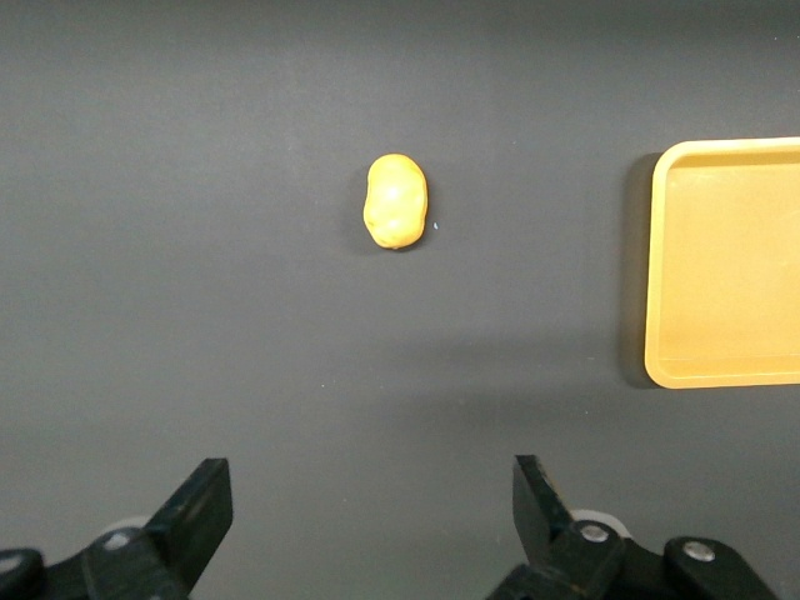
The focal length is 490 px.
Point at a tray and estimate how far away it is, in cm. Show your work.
Location: (723, 288)
Endpoints: (722, 140), (722, 385)
Apparent span = 385 − 140 = 245 px
Actual span ≈ 26.1 cm
Distance = focal length × actual span / apparent span = 490 × 26.1 / 245 = 52.2 cm
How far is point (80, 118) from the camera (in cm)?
50.4
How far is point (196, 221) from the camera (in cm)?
52.3
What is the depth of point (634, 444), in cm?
57.2
